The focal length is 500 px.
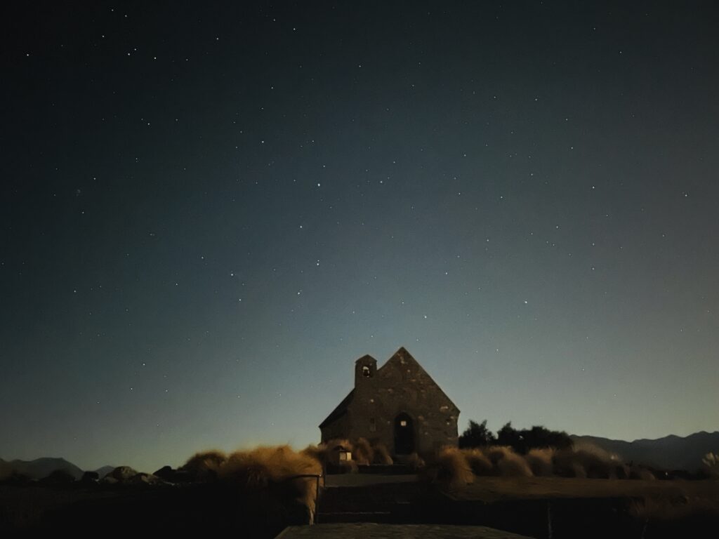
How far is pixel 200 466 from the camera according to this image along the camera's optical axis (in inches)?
581

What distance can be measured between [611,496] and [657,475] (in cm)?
1154

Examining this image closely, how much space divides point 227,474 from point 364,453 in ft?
46.1

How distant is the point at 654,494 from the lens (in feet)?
36.5

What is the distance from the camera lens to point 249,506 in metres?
10.4

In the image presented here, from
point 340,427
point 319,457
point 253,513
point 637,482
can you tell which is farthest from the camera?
point 340,427

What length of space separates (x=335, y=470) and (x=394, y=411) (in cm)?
918

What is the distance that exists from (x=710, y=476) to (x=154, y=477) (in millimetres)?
20128

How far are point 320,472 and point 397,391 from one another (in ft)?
53.1

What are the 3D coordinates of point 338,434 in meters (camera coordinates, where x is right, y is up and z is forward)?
(-1.18, -9.40, 28.31)

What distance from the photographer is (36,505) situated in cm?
1067

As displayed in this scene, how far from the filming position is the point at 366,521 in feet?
38.2

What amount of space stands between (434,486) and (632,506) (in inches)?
210

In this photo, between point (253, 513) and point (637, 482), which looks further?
point (637, 482)

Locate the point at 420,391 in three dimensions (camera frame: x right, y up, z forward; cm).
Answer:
(353, -711, 2891)

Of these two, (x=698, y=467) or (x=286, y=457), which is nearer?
(x=286, y=457)

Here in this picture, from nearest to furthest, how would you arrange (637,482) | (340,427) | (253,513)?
(253,513)
(637,482)
(340,427)

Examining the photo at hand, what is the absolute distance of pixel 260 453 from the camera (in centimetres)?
1194

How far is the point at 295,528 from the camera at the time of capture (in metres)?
3.46

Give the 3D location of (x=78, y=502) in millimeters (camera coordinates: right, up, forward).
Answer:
(-6125, -5070, 10844)

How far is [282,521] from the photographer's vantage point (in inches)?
399

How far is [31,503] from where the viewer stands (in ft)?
35.4

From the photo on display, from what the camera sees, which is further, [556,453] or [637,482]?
[556,453]
